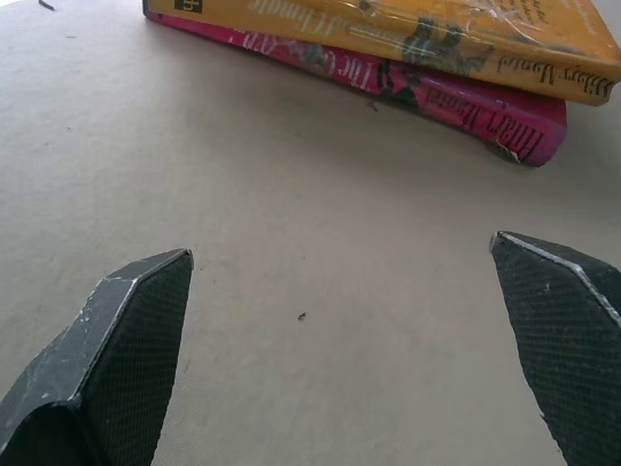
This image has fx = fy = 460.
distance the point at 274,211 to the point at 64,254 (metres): 0.072
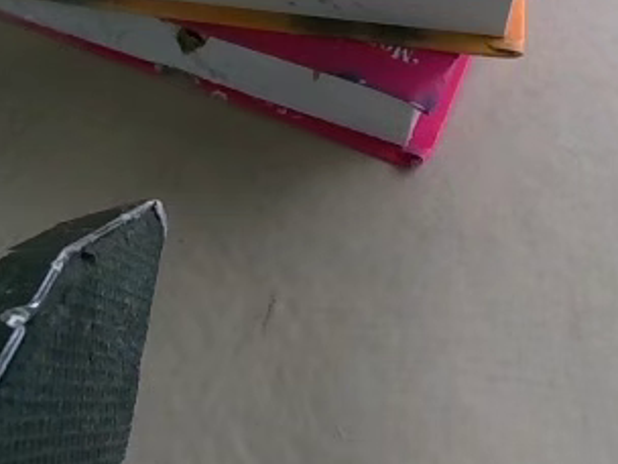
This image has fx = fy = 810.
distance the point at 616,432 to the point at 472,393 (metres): 0.030
